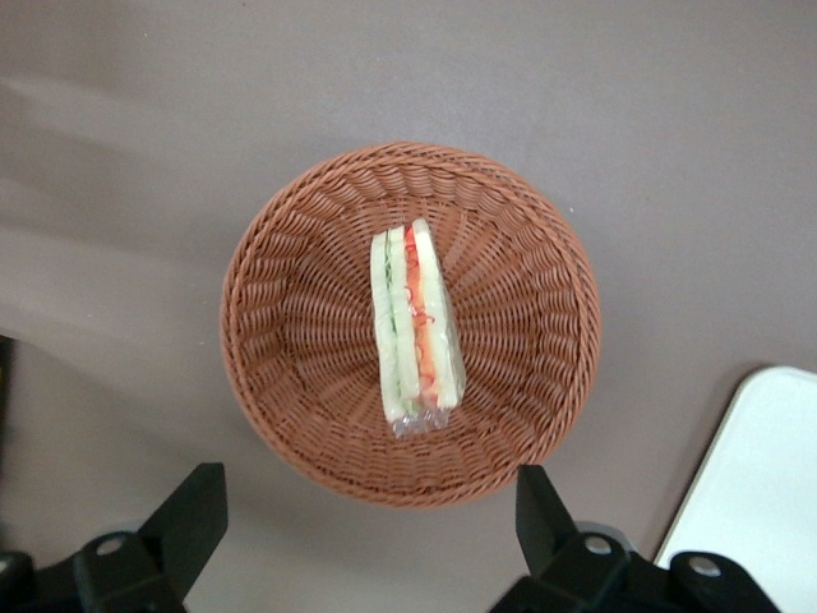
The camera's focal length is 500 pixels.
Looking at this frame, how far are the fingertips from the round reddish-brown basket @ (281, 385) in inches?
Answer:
11.0 inches.
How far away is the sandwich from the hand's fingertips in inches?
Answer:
6.8 inches.
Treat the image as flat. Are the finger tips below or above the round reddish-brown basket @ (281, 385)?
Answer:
Below.
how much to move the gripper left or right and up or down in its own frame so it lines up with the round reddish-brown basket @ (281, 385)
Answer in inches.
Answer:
3.9 inches to the left, then 2.1 inches down.
